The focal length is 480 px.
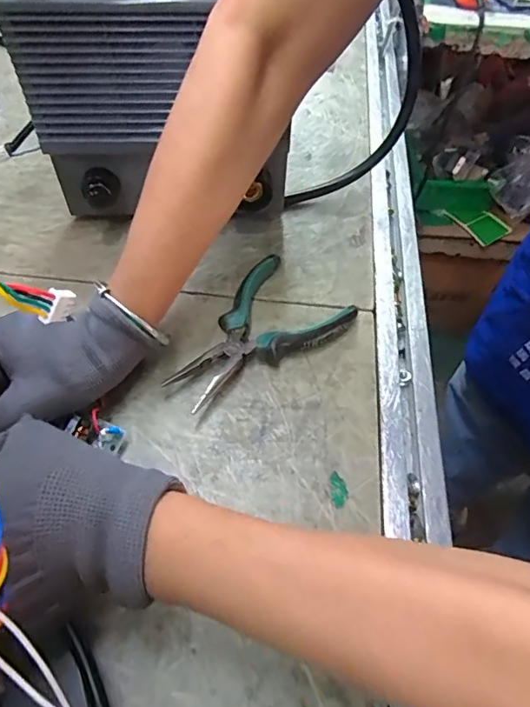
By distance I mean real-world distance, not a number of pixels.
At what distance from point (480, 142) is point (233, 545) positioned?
42.73 inches

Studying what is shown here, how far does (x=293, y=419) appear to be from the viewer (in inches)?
13.38

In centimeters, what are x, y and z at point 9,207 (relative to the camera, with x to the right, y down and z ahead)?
(-25.2, -14.5, 46.7)

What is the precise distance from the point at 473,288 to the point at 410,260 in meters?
0.82

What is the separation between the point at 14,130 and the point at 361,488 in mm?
549

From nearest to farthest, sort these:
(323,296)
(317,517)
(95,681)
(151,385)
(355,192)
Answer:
(95,681) → (317,517) → (151,385) → (323,296) → (355,192)

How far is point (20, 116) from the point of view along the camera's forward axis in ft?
1.85

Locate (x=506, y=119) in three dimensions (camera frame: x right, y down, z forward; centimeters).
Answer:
(60.5, -58.9, 122.1)

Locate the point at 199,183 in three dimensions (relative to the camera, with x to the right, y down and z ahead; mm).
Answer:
(-40, -103, 290)

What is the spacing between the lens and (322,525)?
0.30 meters

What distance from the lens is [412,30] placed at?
397 mm

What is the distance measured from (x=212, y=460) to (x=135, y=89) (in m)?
0.27

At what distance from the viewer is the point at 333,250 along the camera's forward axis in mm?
443

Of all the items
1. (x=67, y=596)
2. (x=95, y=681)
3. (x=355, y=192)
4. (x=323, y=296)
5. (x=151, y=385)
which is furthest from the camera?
(x=355, y=192)

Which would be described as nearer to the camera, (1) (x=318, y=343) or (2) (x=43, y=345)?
(2) (x=43, y=345)

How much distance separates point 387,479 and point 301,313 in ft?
0.48

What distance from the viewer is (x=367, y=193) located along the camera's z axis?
493 millimetres

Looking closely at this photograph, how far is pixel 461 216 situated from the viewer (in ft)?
3.43

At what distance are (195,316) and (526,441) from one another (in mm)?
515

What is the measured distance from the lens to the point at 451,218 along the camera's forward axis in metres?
1.03

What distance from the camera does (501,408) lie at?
693 mm

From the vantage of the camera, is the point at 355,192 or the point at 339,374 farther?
the point at 355,192

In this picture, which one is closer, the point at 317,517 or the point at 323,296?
the point at 317,517
